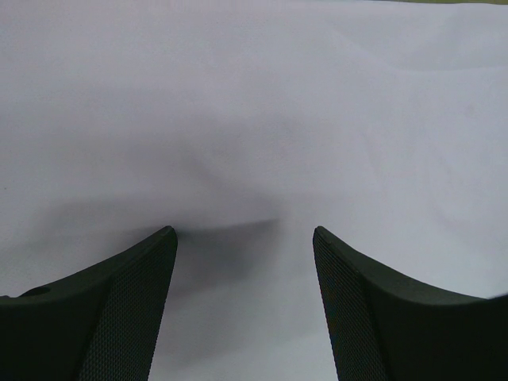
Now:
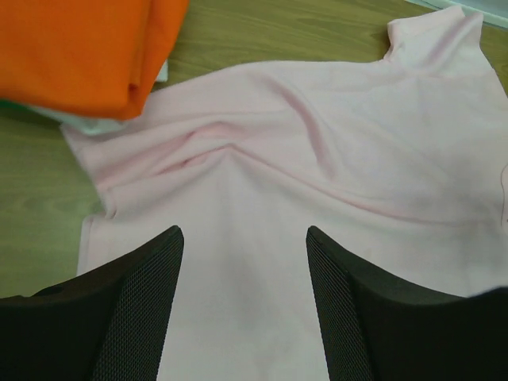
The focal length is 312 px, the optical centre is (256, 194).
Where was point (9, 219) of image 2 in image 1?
out of view
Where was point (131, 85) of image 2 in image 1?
out of view
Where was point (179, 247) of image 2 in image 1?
on the gripper
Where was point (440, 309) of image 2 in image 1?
on the gripper
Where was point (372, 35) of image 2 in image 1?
out of view
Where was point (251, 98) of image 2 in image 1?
out of view
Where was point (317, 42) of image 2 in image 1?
out of view
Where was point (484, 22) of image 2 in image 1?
out of view
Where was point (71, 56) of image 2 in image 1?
out of view
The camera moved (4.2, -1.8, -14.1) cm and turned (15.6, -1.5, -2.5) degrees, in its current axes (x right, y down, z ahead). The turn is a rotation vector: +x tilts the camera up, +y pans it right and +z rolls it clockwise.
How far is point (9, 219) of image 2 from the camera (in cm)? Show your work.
Same point in image 1: out of view, so can't triangulate
Depth by eye ≈ 25.9 cm
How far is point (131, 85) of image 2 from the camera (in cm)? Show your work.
Same point in image 1: out of view, so can't triangulate
Depth by eye ≈ 24.2 cm
